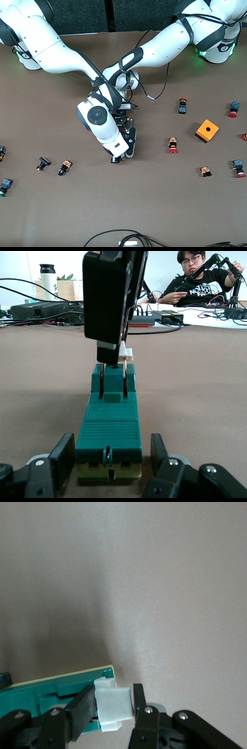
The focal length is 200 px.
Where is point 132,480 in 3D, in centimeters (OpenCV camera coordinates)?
(0.6, 7.4, 13.7)

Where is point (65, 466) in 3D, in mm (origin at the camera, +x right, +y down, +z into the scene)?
(-39, 62, 132)

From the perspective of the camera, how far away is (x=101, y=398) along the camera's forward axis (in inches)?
6.97

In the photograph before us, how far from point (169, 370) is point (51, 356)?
0.216 m

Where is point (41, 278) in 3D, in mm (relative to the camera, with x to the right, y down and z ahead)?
(-391, -460, 959)

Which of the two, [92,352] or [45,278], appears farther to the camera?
[45,278]

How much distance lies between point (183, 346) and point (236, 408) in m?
0.238

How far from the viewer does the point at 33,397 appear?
23.9 centimetres

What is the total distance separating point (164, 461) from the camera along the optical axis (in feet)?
0.376

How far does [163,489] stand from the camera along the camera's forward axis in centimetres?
8.4

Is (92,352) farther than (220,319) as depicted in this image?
No

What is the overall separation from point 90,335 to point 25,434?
0.353ft

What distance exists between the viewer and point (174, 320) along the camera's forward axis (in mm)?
713

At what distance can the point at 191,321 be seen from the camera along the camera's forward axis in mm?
775

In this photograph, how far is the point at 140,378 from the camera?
0.936 ft

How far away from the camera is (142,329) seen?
0.598 metres

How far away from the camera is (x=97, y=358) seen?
18.8cm

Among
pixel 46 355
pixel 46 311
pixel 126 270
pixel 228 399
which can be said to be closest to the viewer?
pixel 126 270

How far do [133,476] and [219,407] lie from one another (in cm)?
13.3

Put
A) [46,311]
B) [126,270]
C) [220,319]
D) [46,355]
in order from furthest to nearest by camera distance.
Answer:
[220,319], [46,311], [46,355], [126,270]

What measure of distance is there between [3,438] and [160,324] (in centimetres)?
60.6

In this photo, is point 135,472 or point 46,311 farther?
point 46,311

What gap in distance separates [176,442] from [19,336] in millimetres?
487
